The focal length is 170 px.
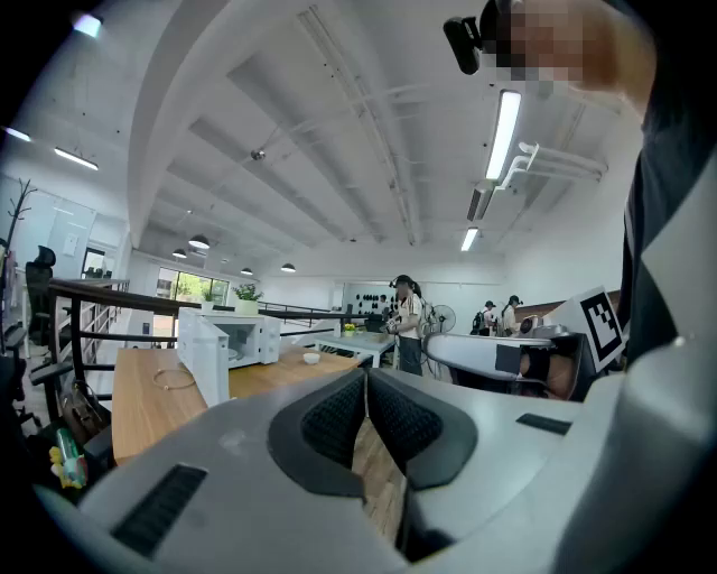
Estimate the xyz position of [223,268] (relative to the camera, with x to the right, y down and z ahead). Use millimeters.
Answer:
(-5077, -635, 5166)

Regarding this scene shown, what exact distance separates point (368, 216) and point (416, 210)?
1.36m

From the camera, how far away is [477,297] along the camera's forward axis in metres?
4.38

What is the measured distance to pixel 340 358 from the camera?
108.8cm

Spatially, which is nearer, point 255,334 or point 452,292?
point 255,334

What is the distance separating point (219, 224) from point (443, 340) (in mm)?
5935

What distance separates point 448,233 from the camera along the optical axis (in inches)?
169.01

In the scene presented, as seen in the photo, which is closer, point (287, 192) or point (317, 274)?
point (287, 192)

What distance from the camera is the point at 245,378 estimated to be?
1.928 feet

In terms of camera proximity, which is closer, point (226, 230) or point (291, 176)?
point (291, 176)

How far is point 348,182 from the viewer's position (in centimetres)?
309.7

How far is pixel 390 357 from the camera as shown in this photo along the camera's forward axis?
3.07 m

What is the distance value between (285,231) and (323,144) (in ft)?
10.56

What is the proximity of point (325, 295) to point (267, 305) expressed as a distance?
97.85 inches

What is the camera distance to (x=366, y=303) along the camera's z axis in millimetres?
6107

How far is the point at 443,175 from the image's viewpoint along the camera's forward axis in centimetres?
238.9

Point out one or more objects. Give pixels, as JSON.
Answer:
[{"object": "door", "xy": [204, 357]}]

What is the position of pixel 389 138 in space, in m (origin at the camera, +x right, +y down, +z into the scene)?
(0.379, -2.056, 1.899)
